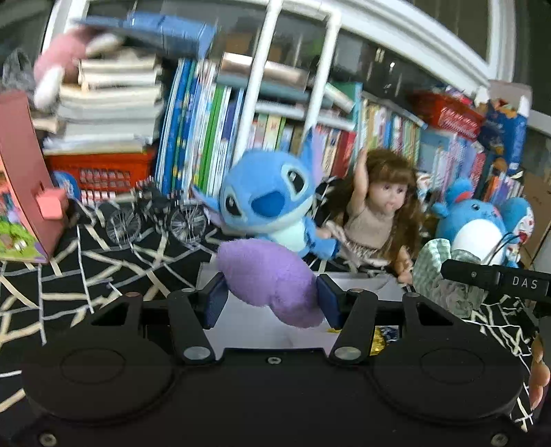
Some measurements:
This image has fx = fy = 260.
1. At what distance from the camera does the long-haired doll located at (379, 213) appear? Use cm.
44.6 centimetres.
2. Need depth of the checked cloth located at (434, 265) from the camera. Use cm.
23.6 centimetres.
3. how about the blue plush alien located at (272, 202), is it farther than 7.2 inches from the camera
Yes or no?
Yes.
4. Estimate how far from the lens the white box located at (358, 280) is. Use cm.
38.1 centimetres.
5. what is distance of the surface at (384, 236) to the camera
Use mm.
461 millimetres.
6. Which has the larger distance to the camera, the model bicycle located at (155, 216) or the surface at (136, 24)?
The model bicycle located at (155, 216).
